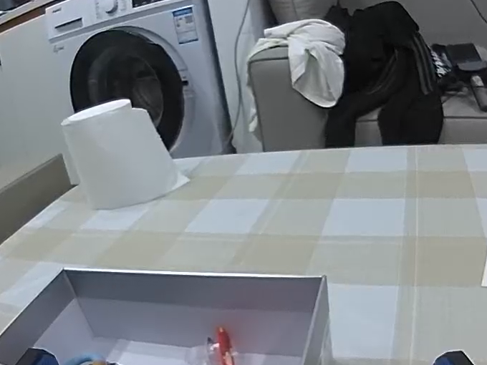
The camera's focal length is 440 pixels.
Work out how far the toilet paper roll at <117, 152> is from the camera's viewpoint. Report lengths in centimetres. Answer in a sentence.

The distance from the camera to the toilet paper roll at <117, 152> is 51.4 cm.

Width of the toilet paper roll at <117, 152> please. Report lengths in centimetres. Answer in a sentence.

To fit around the toilet paper roll at <117, 152>, the fingers should spread 11.5 cm.

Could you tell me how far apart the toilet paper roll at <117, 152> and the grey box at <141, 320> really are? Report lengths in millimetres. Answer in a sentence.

The segment joining the toilet paper roll at <117, 152> and the grey box at <141, 320> has a length of 284 mm.

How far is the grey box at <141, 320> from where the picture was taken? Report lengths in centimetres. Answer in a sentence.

The grey box at <141, 320> is at a depth of 29.0 cm.

